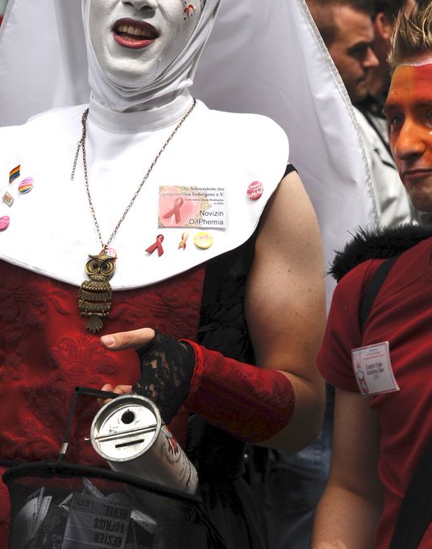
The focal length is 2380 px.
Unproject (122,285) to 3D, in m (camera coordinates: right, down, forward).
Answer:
(-0.19, 0.02, 4.80)

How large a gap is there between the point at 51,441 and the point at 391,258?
76cm

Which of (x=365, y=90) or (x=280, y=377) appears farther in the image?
(x=365, y=90)

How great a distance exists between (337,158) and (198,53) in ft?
1.43

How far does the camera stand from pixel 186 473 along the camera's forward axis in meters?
4.20

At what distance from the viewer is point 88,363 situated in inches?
186

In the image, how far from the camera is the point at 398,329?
14.0 feet

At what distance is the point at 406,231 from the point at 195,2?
80 cm

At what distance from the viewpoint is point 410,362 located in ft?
13.7

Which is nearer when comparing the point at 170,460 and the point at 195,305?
the point at 170,460

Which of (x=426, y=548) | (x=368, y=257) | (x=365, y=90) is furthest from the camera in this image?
(x=365, y=90)

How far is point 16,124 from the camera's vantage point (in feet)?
19.1

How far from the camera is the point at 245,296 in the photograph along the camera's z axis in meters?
4.94

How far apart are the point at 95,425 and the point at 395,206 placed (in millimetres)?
3823

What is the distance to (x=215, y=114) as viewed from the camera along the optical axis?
5.33 meters

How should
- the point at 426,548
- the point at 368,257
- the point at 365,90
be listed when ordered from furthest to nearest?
the point at 365,90 → the point at 368,257 → the point at 426,548

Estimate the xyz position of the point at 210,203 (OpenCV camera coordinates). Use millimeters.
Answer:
(-11, -148, 4976)

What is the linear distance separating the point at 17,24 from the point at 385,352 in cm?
189

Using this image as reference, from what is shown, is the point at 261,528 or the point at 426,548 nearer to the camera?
the point at 426,548

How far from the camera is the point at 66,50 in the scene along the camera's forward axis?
18.8 feet

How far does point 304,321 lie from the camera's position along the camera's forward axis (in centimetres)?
491

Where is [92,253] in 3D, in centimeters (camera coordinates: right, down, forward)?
(-26, -4, 493)

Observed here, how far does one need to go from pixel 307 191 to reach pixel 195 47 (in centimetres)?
52
